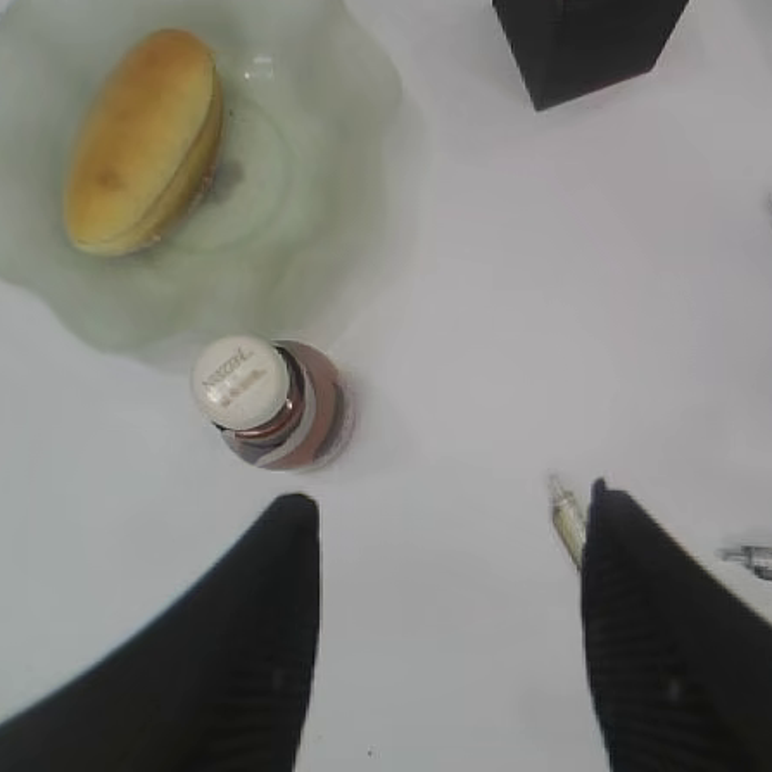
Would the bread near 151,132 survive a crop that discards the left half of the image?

no

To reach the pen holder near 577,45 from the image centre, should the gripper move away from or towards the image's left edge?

away from

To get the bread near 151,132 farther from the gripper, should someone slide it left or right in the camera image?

left

